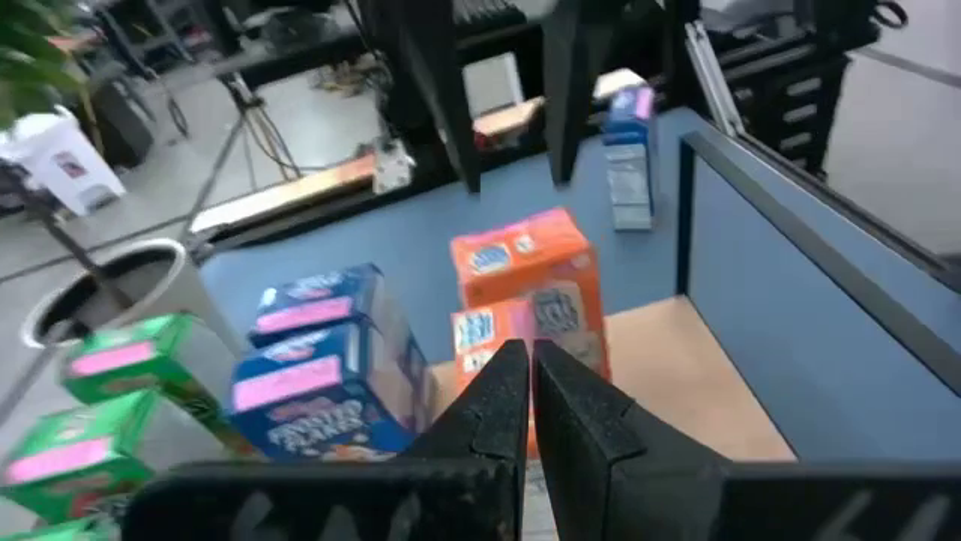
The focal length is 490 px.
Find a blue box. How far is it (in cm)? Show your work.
Pixel: (325, 404)
Edge pixels: (235, 425), (407, 378)
Size in the image = √((407 - 235)² + (425 - 378)²) = 178 px
Physical size ≈ 8.6 cm
Depth = focal length · physical size / size in the image = 490 · 8.6 / 178 = 23.7 cm
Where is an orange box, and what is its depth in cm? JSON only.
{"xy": [499, 322], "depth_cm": 21.9}
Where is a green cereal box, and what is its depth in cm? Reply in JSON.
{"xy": [165, 352], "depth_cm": 27.8}
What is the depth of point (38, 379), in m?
0.273
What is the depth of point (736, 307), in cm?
37.9
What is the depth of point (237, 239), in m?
0.673
